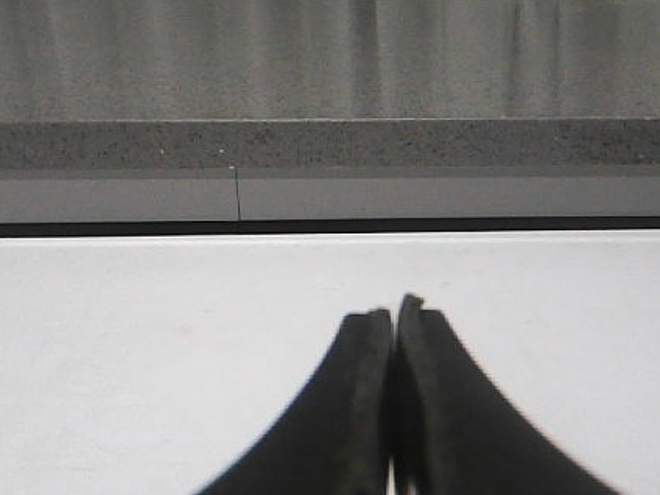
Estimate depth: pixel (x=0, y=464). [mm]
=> That's 399 mm.
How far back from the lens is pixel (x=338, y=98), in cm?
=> Looks like 62.7 cm.
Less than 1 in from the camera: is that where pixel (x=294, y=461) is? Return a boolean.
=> False
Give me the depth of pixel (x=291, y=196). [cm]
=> The depth is 61.3 cm.
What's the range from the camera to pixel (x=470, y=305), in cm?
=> Its depth is about 51.2 cm.
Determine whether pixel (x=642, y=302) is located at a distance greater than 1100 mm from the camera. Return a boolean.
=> False
